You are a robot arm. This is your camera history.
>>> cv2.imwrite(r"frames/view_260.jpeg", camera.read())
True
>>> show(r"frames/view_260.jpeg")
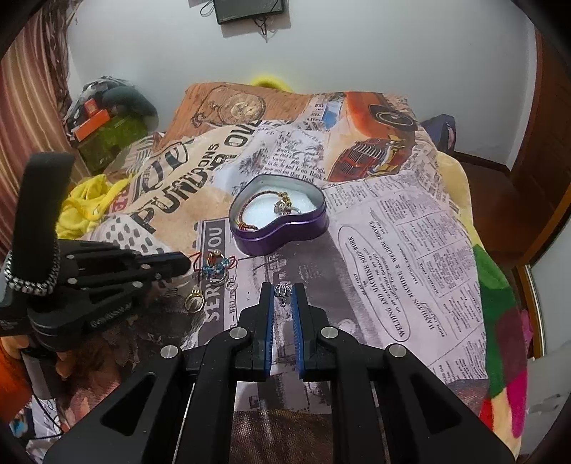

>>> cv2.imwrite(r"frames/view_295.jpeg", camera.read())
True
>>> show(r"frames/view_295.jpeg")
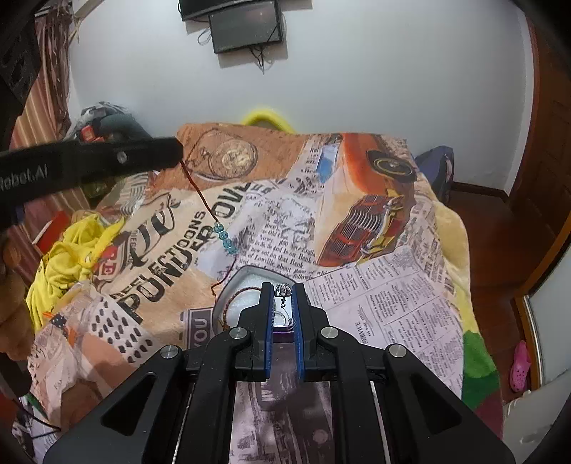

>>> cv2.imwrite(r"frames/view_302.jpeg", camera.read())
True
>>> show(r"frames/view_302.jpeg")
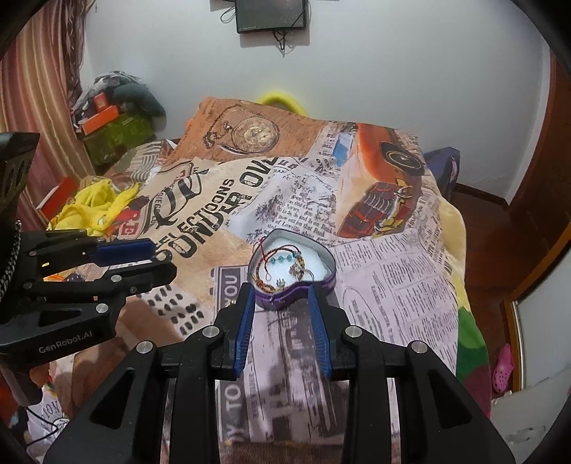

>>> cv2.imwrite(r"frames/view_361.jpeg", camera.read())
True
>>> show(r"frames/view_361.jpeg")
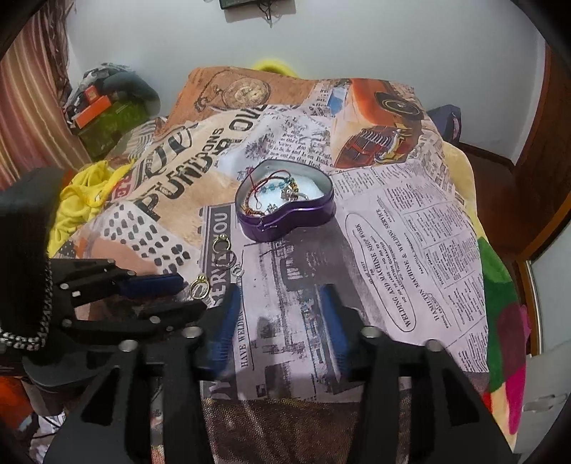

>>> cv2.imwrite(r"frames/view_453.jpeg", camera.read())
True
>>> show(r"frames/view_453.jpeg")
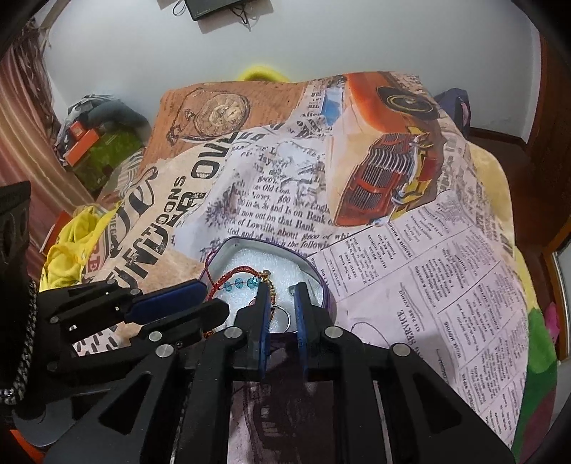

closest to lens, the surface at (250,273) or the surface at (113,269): the surface at (250,273)
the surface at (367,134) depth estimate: 33.3cm
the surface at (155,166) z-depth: 40.4cm
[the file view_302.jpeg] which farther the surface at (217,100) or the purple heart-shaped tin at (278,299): the surface at (217,100)
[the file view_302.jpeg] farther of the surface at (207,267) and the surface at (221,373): the surface at (207,267)
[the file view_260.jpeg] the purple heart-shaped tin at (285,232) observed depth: 21.6cm
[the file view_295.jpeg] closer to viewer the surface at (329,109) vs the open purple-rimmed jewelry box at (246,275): the open purple-rimmed jewelry box at (246,275)
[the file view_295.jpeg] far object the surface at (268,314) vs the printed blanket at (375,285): the printed blanket at (375,285)
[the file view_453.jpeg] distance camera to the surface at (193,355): 6.8cm
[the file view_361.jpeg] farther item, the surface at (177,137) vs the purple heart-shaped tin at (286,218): the surface at (177,137)
